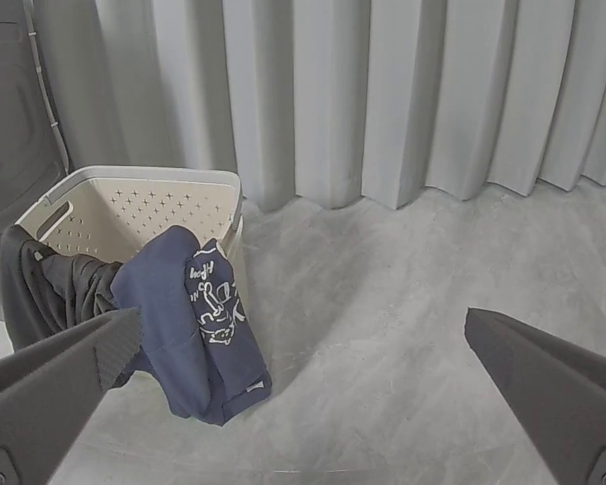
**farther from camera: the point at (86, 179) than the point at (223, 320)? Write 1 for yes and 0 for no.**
1

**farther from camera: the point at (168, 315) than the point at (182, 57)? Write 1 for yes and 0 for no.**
0

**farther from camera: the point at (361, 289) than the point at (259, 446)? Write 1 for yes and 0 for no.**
1

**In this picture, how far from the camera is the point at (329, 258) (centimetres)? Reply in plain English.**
About 95.5 centimeters from the camera.

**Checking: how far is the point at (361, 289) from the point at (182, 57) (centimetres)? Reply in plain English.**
Roughly 74.3 centimeters.

